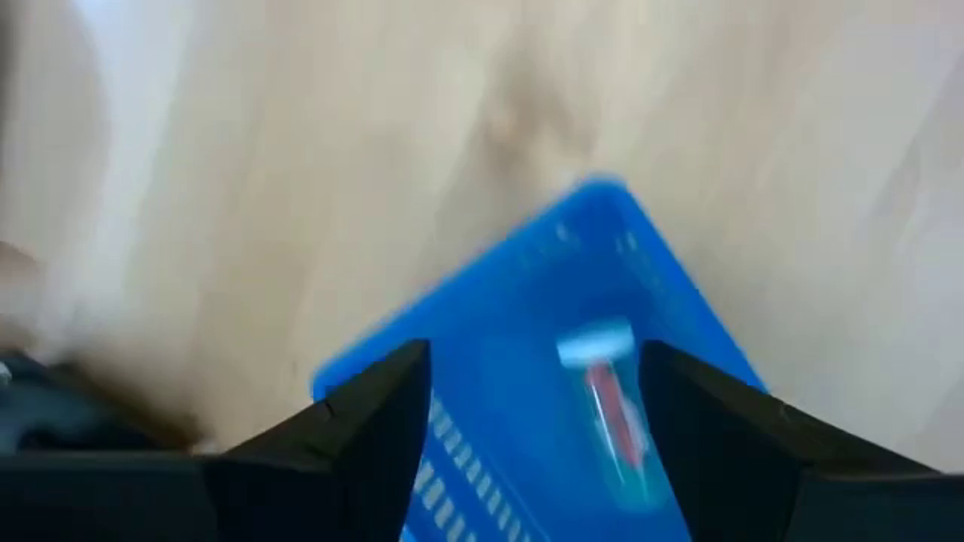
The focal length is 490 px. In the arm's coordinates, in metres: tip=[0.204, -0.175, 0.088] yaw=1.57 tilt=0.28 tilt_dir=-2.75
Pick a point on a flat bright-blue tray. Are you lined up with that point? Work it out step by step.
Flat bright-blue tray: at (588, 316)
Where the gripper would land: (537, 302)
Error right in the picture ≈ 0.022 m
Error up in the picture ≈ -0.006 m
Picture right, in the arm's axes = (cos(yaw), sin(yaw)) = (cos(1.57), sin(1.57)) = (0.001, 1.000)
Picture up, in the arm's axes = (-sin(yaw), cos(yaw)) = (-1.000, 0.001)
Move = error right × picture right + error up × picture up = 0.022 × (0.001, 1.000) + (-0.006) × (-1.000, 0.001) = (0.006, 0.022) m
New position = tip + move = (0.204, -0.175) + (0.006, 0.022) = (0.210, -0.153) m
Length of the move = √(0.006² + 0.022²) = 0.023 m
Lined up (within 0.02 m)? 0.023 ≥ 0.02, so no
